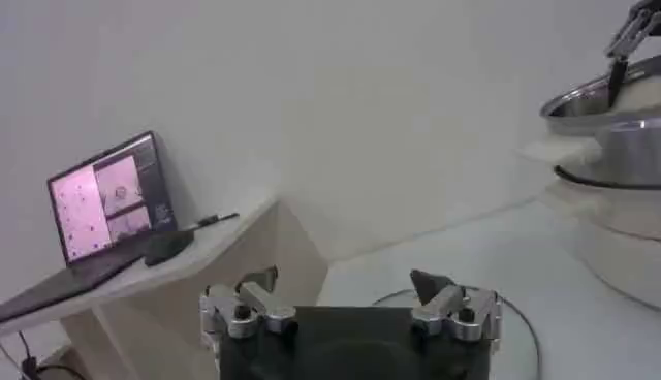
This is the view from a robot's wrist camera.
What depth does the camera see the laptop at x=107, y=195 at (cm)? The depth is 82.8 centimeters.
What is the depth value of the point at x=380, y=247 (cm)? It's roughly 77.0 centimeters from the lens.
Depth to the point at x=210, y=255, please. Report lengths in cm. I'd say 48.5 centimeters.
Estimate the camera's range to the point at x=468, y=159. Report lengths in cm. Looks like 69.9 centimeters.
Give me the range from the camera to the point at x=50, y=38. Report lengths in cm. The camera is 79.9 centimeters from the point at x=50, y=38.
